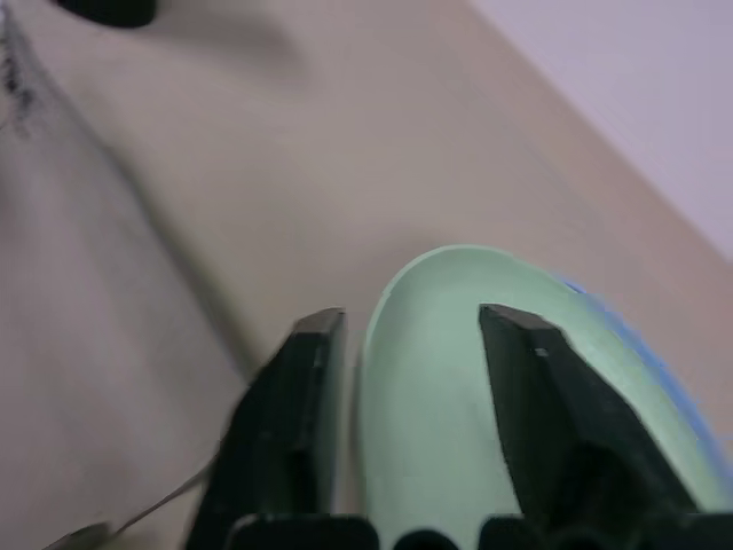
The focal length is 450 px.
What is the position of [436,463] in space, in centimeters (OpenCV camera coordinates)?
(2.6, 6.5, 15.5)

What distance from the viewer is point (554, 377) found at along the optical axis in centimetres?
7.0

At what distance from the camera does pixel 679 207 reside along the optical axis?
0.54 meters

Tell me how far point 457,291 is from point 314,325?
147mm

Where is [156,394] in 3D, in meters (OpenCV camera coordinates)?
(-0.066, 0.039, 0.145)

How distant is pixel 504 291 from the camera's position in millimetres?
220

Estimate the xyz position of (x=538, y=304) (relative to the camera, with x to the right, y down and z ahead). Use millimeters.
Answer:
(84, 14, 214)

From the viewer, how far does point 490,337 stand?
94 mm

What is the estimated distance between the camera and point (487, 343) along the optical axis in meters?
0.10

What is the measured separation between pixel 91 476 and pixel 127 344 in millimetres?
42

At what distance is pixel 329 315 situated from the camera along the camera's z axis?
0.330 feet

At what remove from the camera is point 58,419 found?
0.13 meters

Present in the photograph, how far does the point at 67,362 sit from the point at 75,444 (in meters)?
0.03

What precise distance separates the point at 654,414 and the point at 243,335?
0.754 ft

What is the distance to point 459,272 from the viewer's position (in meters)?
0.23

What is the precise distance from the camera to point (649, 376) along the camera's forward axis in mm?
261

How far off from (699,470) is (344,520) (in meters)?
0.27
